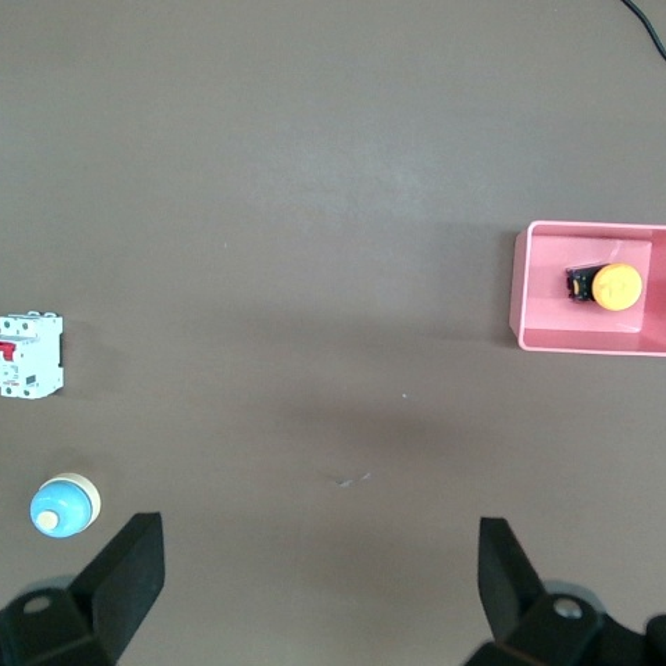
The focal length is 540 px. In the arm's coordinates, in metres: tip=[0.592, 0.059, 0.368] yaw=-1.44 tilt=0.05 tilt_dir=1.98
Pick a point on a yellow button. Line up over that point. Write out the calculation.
Yellow button: at (618, 280)
Spot straight below the gripper: (365, 346)
Offset right in the image ≈ 0.208 m
Offset up in the image ≈ 0.064 m
Image right, in the arm's axes = (cos(yaw), sin(yaw)) = (cos(-1.44), sin(-1.44)) = (0.130, -0.991)
Image up, in the arm's axes = (-sin(yaw), cos(yaw)) = (0.991, 0.130)
Move = offset right × image right + offset up × image up = 0.208 × (0.130, -0.991) + 0.064 × (0.991, 0.130) = (0.090, -0.198) m
Goal = tip + move = (0.592, 0.059) + (0.090, -0.198) = (0.682, -0.139) m
Length of the move = √(0.090² + (-0.198)²) = 0.217 m
Already lined up (within 0.02 m)? 0.217 ≥ 0.02, so no
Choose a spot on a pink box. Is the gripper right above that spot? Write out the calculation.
Pink box: at (547, 322)
Spot straight below the gripper: (365, 346)
Offset right in the image ≈ 0.177 m
Offset up in the image ≈ 0.022 m
Image right, in the arm's axes = (cos(yaw), sin(yaw)) = (cos(-1.44), sin(-1.44)) = (0.130, -0.991)
Image up, in the arm's axes = (-sin(yaw), cos(yaw)) = (0.991, 0.130)
Move = offset right × image right + offset up × image up = 0.177 × (0.130, -0.991) + 0.022 × (0.991, 0.130) = (0.045, -0.173) m
Goal = tip + move = (0.592, 0.059) + (0.045, -0.173) = (0.637, -0.114) m
Length of the move = √(0.045² + (-0.173)²) = 0.179 m
Lined up (within 0.02 m)? 0.179 ≥ 0.02, so no
